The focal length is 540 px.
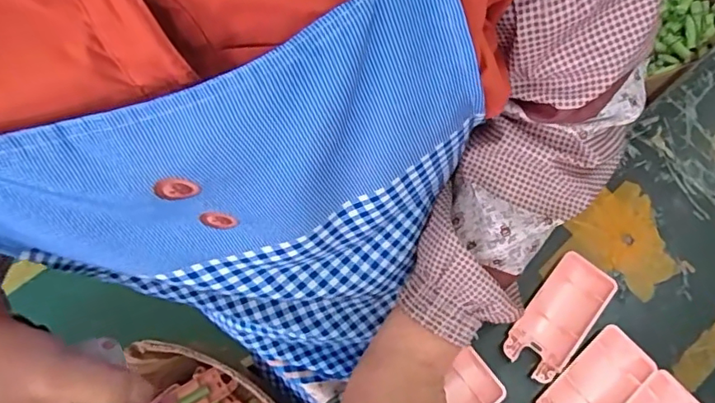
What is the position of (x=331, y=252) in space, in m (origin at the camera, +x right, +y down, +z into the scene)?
(-0.012, 0.028, 0.308)

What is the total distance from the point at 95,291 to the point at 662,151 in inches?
33.06

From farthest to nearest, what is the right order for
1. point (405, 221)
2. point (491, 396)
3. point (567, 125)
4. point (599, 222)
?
1. point (599, 222)
2. point (491, 396)
3. point (405, 221)
4. point (567, 125)

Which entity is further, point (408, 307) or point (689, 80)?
point (689, 80)

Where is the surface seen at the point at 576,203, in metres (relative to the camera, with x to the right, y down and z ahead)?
(0.137, 0.001, 0.315)

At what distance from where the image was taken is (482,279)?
310mm

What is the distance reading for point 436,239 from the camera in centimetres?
32.4

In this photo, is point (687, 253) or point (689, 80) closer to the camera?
point (687, 253)

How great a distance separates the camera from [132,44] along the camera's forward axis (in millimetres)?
195

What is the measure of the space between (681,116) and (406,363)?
1.070 ft

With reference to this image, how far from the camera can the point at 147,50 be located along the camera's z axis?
196 mm

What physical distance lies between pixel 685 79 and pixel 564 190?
23.5cm

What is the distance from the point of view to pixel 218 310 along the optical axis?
392 millimetres

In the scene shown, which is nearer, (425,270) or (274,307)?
(425,270)

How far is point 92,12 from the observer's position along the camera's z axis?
0.621 ft

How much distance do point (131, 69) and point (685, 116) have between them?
17.05 inches

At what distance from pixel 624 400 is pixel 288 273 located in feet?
0.827

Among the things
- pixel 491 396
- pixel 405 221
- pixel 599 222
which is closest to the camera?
pixel 405 221

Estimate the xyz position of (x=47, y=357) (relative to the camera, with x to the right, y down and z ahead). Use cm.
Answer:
(-15.0, 7.7, 29.3)

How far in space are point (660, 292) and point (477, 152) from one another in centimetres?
20.1

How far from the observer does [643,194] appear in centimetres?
41.4

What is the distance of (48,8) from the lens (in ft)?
0.620

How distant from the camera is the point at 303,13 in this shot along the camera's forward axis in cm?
18.7
